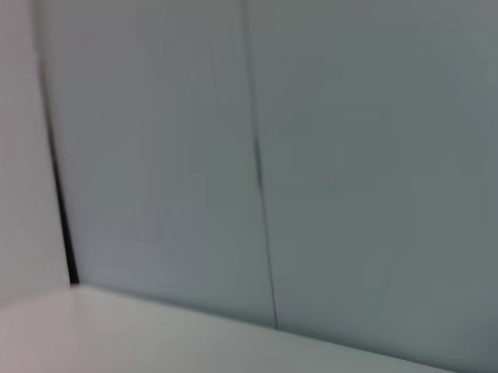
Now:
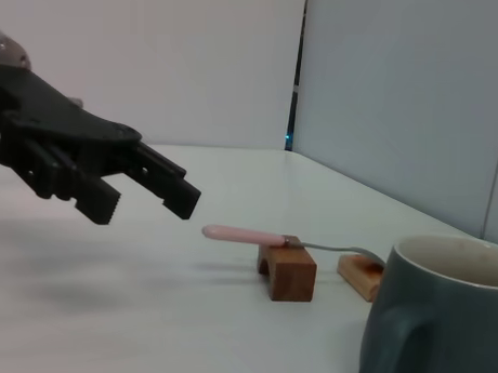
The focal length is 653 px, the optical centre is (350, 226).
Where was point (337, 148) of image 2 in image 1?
[122, 270]
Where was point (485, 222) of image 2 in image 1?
[274, 310]
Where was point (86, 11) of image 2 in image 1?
out of view
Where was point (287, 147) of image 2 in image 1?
[73, 281]
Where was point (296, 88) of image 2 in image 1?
[63, 219]
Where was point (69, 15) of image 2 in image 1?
out of view
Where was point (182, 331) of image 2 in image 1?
out of view
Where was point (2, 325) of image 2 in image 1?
out of view
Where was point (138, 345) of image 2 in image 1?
out of view
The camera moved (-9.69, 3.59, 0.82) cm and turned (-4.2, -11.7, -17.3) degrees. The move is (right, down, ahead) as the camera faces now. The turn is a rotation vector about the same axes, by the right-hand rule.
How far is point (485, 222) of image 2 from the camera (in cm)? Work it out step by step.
In image 1: (274, 310)
Lens distortion: small
Without the rotation = (274, 310) rotated by (4.2, 11.7, 17.3) degrees = (392, 256)
Disparity in x = 392 - 485 = -93 px
Pixels from centre = 392 - 350 = 42 px
Depth = (focal length * move right - pixels from centre * move ahead) / disparity = (653 * (-9.69) - 42 * 0.82) / (-93) = (-6327.57 - 34.44) / (-93) = -6362.01 / (-93) = 68.4 cm
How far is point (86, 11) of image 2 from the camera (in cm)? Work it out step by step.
In image 1: out of view, so can't triangulate
Depth ≈ 77.8 cm
